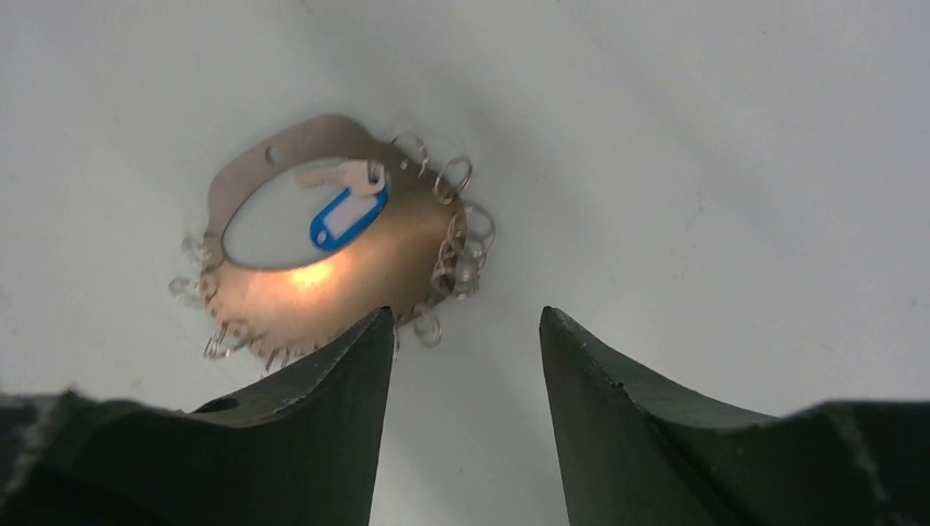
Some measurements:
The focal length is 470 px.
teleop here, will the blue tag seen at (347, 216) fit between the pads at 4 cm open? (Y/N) Y.
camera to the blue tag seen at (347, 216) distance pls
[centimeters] Along the camera's viewing axis, the blue tag seen at (347, 216) is 25.1 cm out.
